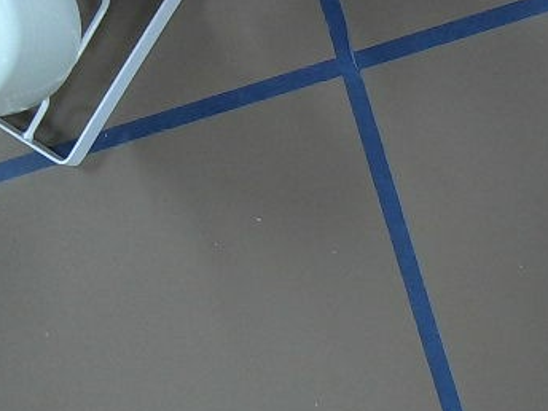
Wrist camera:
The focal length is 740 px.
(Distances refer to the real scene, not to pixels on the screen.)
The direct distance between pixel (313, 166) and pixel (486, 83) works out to 10.1 cm.
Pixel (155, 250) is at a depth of 40.6 cm.
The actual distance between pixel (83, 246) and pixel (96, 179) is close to 3.7 cm.
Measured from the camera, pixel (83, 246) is 41.3 cm away.
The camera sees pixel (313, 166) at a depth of 39.3 cm.
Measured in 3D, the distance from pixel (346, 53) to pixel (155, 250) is 14.7 cm.
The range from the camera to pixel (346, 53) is 39.1 cm.
